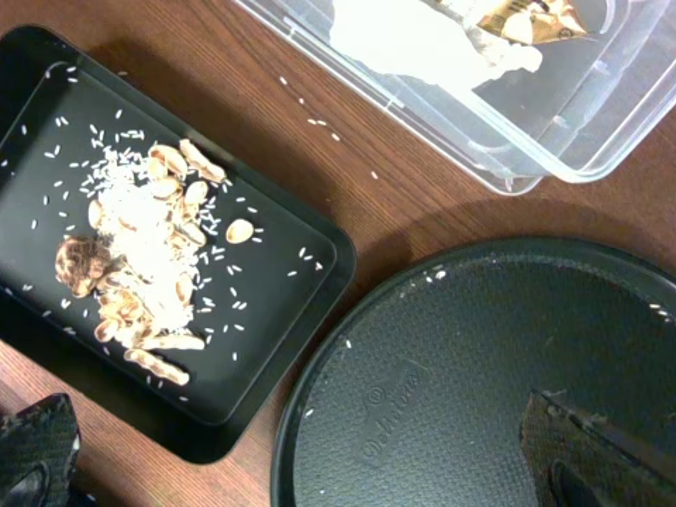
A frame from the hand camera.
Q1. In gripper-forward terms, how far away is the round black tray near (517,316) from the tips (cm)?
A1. approx. 21.1 cm

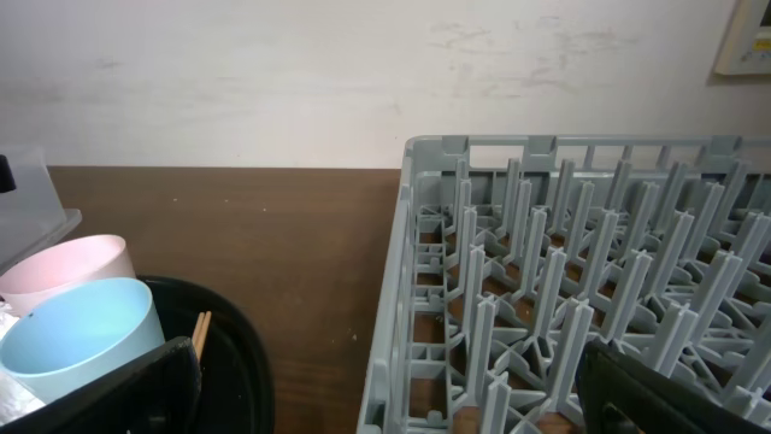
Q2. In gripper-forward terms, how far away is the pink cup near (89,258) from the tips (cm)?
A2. approx. 18.9 cm

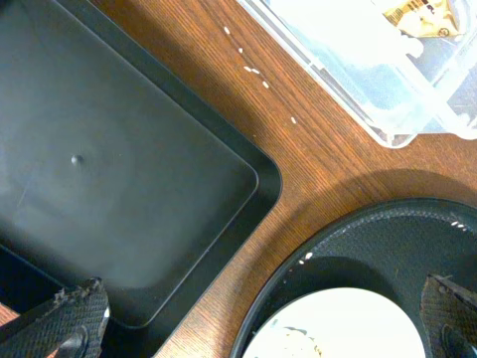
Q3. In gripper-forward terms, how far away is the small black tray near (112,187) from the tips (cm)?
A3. approx. 15.3 cm

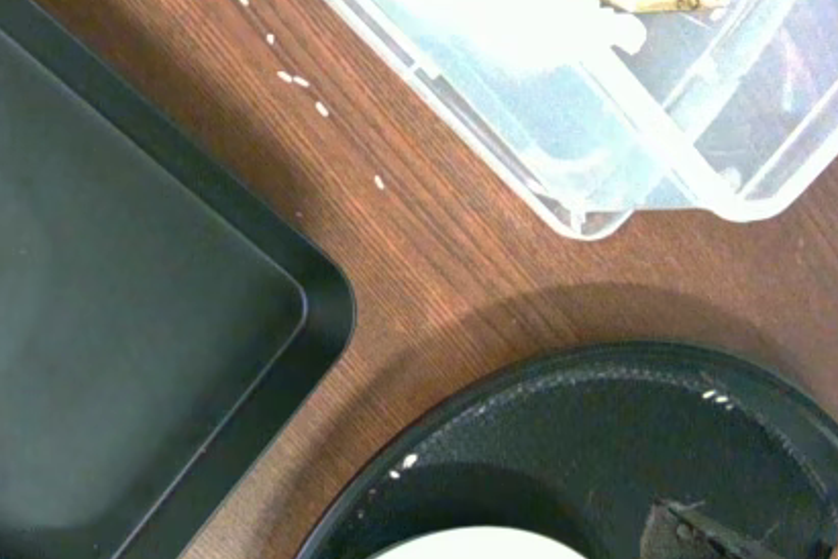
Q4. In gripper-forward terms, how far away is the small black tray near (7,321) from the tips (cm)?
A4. approx. 15.4 cm

